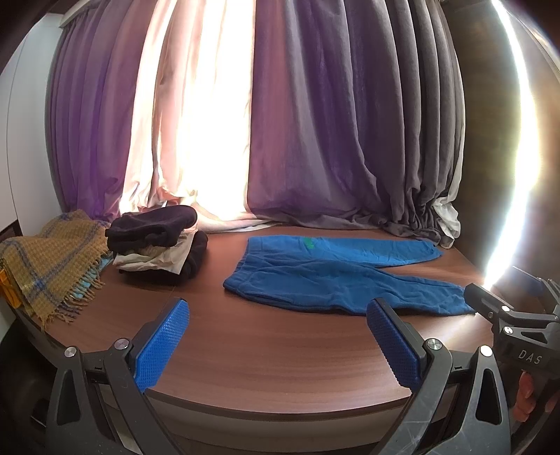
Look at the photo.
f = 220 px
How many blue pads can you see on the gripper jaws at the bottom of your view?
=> Two
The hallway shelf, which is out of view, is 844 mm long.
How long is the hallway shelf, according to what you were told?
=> The hallway shelf is 844 mm long.
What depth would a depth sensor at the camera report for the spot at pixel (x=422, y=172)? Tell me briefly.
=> Around 572 mm.
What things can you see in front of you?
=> Curtains, a brown surface, blue clothing, a pile of dark and cream fabric, a fringed plaid cloth, gripper jaws, a bright strip of light
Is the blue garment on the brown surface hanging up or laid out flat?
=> Laid out flat
